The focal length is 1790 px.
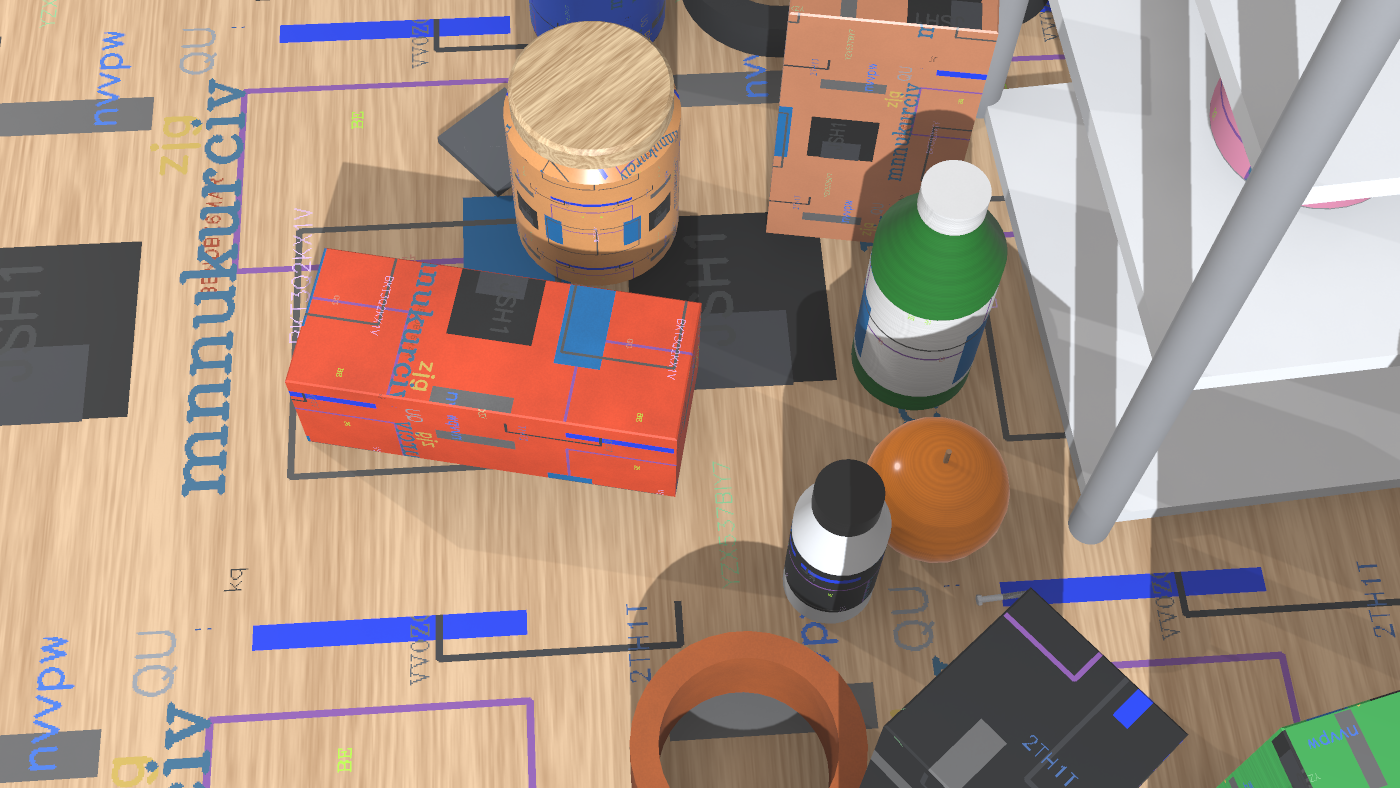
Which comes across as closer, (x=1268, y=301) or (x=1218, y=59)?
(x=1218, y=59)

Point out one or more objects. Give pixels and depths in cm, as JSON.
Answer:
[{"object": "bolt", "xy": [998, 597], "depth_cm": 83.2}]

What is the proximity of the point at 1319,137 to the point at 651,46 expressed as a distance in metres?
0.36

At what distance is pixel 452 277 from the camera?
83.4cm

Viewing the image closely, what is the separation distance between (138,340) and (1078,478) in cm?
46.6

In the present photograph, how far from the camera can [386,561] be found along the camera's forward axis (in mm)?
836

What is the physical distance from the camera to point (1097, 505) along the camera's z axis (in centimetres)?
81.3

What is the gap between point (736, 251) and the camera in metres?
0.92

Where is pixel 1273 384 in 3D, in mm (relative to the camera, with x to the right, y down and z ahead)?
(281, -5, 878)

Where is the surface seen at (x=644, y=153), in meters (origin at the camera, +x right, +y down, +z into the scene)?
(-0.025, -0.110, 0.819)

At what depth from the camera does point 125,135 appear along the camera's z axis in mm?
942

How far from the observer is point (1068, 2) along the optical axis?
80.9cm

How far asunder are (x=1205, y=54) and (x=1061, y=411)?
185 mm

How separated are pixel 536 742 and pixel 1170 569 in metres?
0.31

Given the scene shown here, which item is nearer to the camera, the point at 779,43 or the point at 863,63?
the point at 863,63

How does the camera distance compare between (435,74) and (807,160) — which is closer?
(807,160)

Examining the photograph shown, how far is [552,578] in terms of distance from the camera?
834 millimetres

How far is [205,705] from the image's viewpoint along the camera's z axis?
80.3 centimetres
